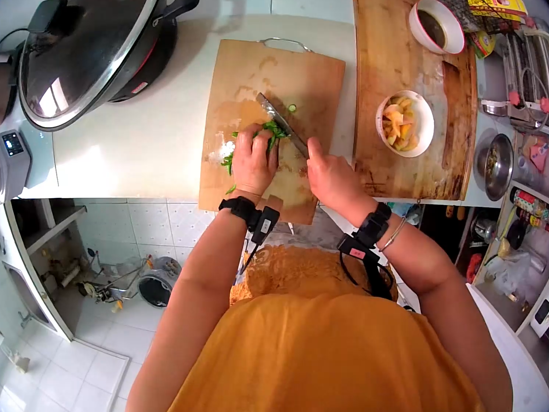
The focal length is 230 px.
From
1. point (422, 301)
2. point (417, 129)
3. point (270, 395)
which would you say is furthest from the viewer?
point (417, 129)

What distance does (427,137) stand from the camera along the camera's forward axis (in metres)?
0.36

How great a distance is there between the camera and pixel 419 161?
444mm

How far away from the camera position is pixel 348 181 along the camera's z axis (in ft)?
1.06

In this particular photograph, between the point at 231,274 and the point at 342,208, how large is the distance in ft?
0.64

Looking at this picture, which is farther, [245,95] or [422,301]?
[245,95]

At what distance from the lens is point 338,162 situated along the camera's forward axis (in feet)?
1.08

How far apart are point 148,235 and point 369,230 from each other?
1397mm

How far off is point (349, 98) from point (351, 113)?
0.102 ft

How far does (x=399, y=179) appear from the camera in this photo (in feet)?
1.50

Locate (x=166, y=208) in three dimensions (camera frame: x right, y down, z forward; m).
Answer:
(-0.637, 0.012, 1.233)

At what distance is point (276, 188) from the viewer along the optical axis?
18.20 inches

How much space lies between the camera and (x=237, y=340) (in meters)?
0.20

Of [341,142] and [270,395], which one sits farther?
[341,142]

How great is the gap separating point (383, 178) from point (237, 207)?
0.32m

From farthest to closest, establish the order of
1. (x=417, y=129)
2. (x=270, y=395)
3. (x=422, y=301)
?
(x=417, y=129) → (x=422, y=301) → (x=270, y=395)

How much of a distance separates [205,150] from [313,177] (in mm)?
218

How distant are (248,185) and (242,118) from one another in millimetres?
130

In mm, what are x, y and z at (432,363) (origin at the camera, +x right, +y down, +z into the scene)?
(156, 152, 138)

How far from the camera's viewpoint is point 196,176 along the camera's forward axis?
0.44 meters

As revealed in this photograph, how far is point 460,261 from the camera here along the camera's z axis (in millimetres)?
679

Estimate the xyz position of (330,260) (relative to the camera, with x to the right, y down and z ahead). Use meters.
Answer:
(0.104, 0.101, 0.402)

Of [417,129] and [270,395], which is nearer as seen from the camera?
[270,395]
